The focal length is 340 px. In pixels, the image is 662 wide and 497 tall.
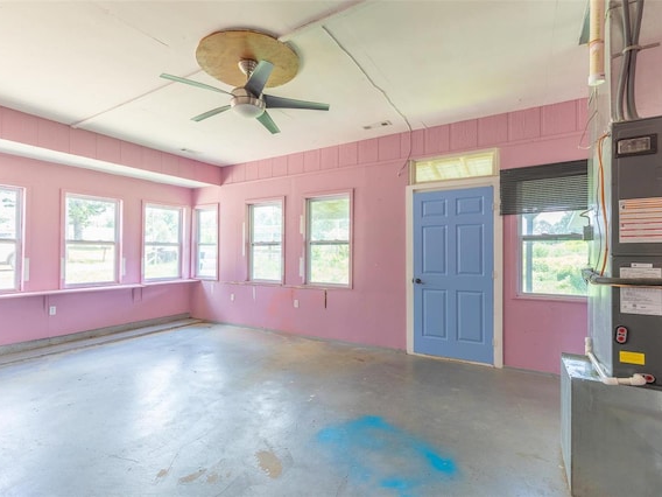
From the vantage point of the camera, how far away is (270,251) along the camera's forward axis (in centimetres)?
562

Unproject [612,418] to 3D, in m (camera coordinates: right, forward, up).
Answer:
(1.34, 1.65, -0.81)

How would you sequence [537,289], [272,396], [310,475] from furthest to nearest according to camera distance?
[537,289] → [272,396] → [310,475]

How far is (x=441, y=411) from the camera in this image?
2743mm

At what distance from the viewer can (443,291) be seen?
409cm

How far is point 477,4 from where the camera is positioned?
6.98ft

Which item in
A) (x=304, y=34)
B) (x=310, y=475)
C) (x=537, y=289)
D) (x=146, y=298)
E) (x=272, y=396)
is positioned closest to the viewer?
(x=310, y=475)

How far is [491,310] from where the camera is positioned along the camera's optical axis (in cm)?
383

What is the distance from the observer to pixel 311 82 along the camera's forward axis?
9.94 feet

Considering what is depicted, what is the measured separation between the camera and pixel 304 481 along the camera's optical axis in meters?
1.90

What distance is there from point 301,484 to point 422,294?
9.15ft

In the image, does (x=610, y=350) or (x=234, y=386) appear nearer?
(x=610, y=350)

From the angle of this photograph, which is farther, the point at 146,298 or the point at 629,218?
the point at 146,298

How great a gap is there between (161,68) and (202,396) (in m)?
2.85

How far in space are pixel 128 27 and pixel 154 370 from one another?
320cm

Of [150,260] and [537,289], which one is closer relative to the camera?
[537,289]

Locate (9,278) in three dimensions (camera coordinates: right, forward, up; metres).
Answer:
(-4.11, 4.14, -0.38)

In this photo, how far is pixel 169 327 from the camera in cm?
559

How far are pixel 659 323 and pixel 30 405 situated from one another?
4.23 metres

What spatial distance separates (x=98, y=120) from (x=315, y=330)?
388 cm

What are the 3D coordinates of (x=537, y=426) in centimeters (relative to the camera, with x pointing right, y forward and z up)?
(152, 253, -131)

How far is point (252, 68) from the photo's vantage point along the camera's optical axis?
2589 millimetres

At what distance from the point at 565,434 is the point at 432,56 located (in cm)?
275
